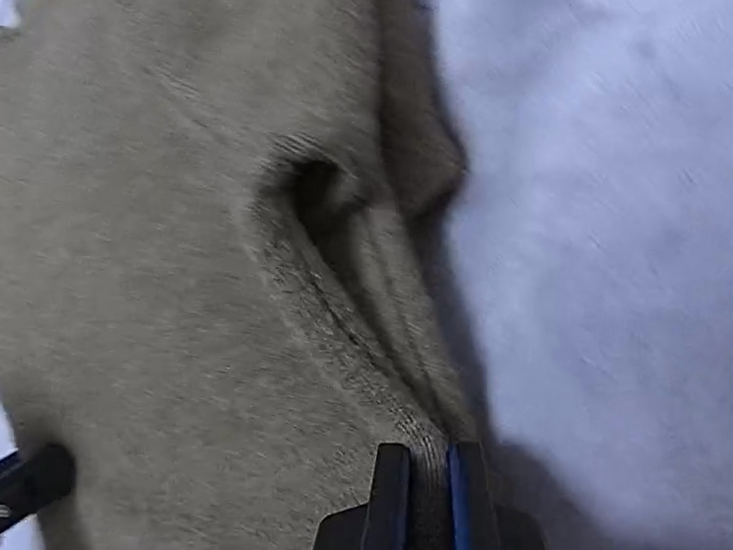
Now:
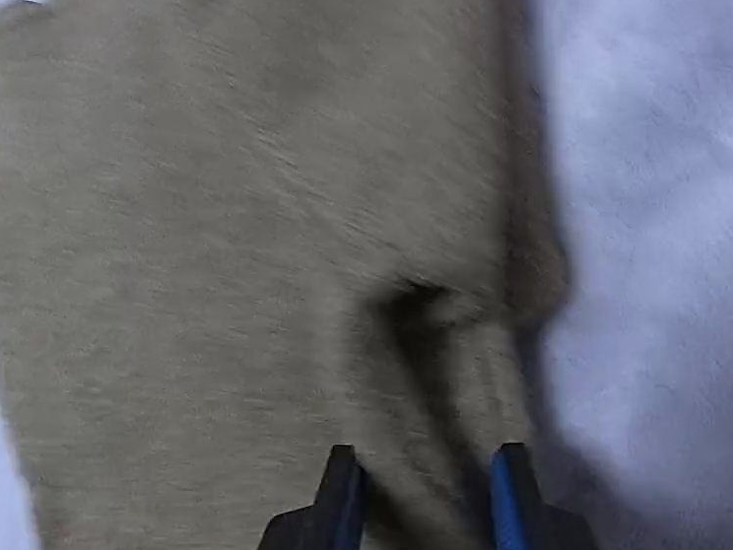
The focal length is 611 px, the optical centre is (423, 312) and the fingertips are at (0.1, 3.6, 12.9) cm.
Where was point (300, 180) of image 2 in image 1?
[205, 110]
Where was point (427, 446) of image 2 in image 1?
[353, 320]
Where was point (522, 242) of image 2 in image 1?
[409, 133]
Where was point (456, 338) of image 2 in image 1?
[353, 223]
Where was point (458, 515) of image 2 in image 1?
[388, 382]
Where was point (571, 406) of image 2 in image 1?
[474, 284]
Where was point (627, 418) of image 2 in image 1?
[526, 283]
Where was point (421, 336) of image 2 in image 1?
[326, 228]
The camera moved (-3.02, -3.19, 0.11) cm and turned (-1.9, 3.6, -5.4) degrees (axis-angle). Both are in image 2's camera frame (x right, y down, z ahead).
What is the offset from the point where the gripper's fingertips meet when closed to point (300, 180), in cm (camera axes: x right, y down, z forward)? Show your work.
Same point in image 1: (205, 110)
Lens distortion: too large to triangulate
Estimated depth ≈ 14.7 cm
Right of the camera ≈ -3.1 cm
Down from the camera ≈ -3.3 cm
From the fingertips = (right, down, depth) - fingertips = (-3.1, -3.3, 14.7) - (0.1, 3.6, 12.9) = (-3.2, -6.9, 1.8) cm
Would closing now pinch that exact spot? no
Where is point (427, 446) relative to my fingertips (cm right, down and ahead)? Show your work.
Same point in image 1: (353, 320)
Lens distortion: small
Without the rotation = (353, 320) rotated by (1.9, -3.6, 5.4) degrees = (314, 291)
Disparity in y = 291 - 446 = -155 px
Pixels from centre = 291 - 312 = -21 px
Depth = (focal length × move down - pixels from centre × move ahead) / disparity = (611 × (-3.19) - (-21) × 0.11) / (-155) = (-1949.09 - (-2.31)) / (-155) = -1946.78 / (-155) = 12.6 cm
Right of the camera = (x - centre x) × depth / focal length = (427 - 423) × 12.6 / 611 = 0.1 cm
Down from the camera = (y - centre y) × depth / focal length = (446 - 312) × 12.6 / 611 = 2.8 cm
From the fingertips = (right, down, depth) - fingertips = (0.1, 2.8, 12.6) - (0.1, 3.6, 12.9) = (0.0, -0.8, -0.3) cm
Would closing now pinch that exact spot? yes
